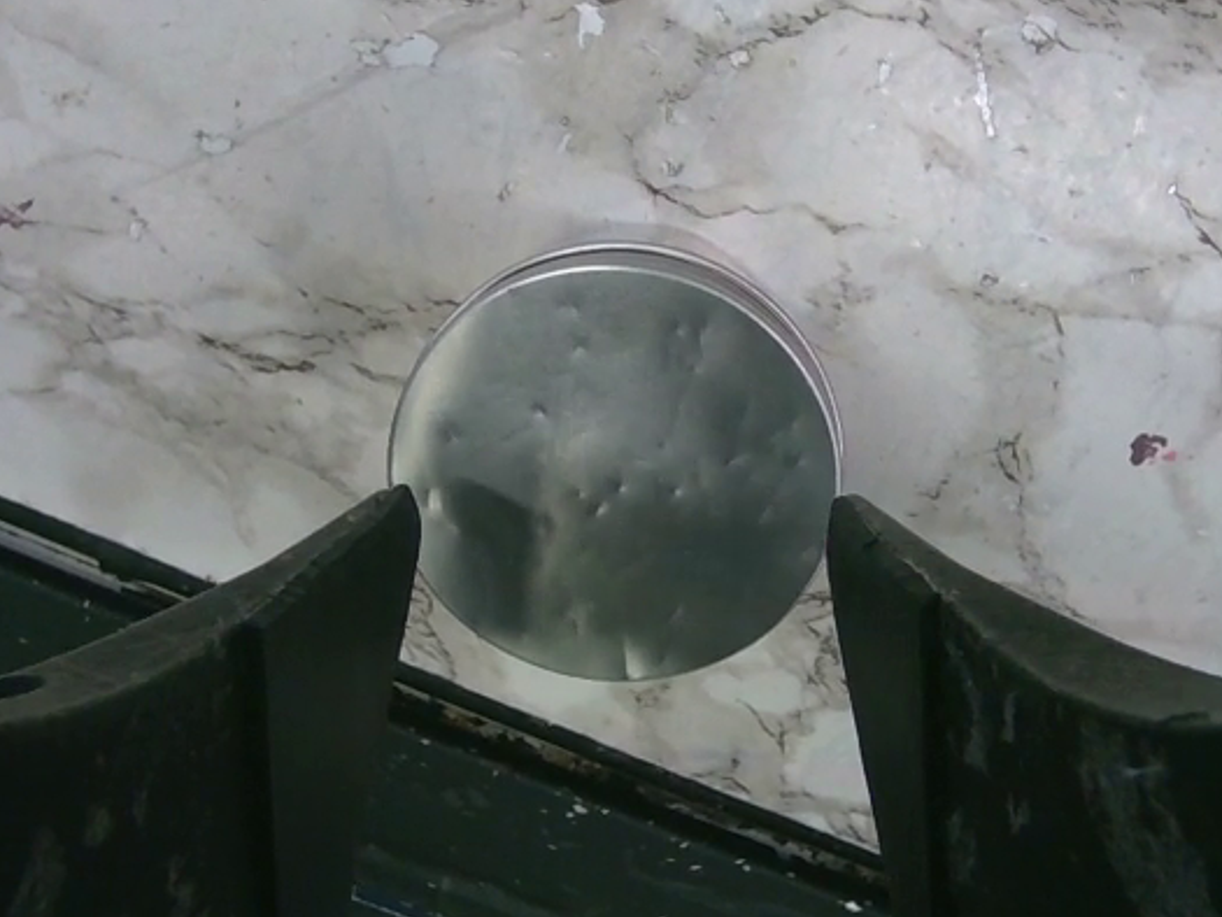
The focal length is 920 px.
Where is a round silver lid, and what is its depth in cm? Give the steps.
Pixel: (620, 455)
Edges: (544, 255), (696, 668)
Apparent span = √((696 − 544)² + (668 − 255)²) = 440 px
Physical span ≈ 8.3 cm
Depth = focal length × physical span / apparent span = 920 × 8.3 / 440 = 17.4 cm
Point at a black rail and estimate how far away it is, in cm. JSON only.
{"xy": [601, 769], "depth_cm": 26.5}
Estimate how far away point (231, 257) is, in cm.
22.6
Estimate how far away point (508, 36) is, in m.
0.209
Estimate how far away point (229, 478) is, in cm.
24.3
